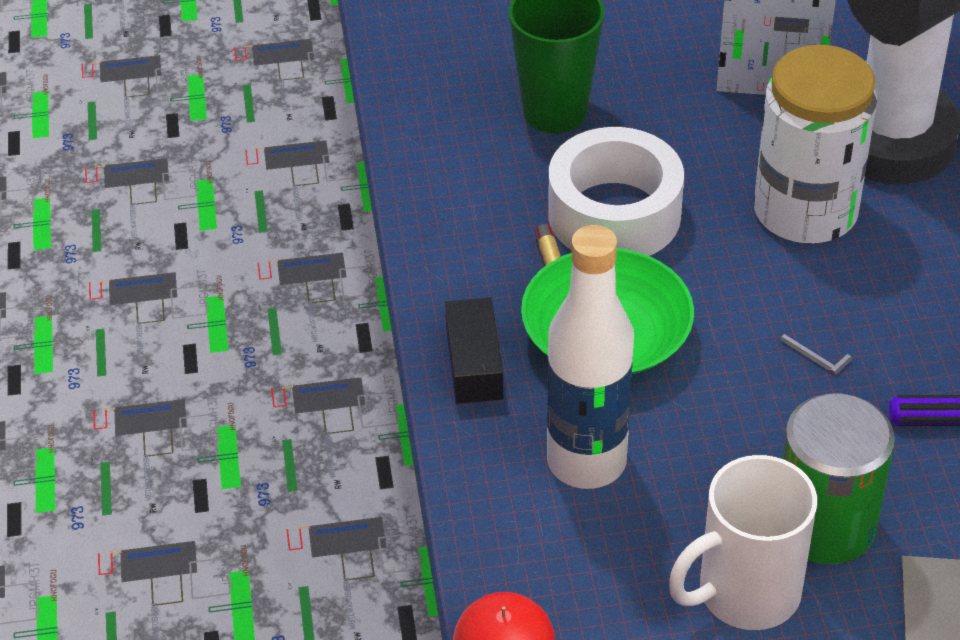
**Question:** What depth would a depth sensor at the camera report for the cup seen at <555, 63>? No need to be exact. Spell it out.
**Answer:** one hundred seventy-five centimetres

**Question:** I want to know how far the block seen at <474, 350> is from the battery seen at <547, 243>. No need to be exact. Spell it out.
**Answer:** fifteen centimetres

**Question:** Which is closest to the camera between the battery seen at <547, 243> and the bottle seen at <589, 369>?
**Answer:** the bottle

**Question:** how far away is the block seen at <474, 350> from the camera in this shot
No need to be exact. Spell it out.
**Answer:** one hundred sixty-one centimetres

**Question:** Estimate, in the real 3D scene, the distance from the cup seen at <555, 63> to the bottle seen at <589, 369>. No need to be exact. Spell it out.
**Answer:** thirty-eight centimetres

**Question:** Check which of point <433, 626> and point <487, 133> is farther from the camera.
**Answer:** point <433, 626>

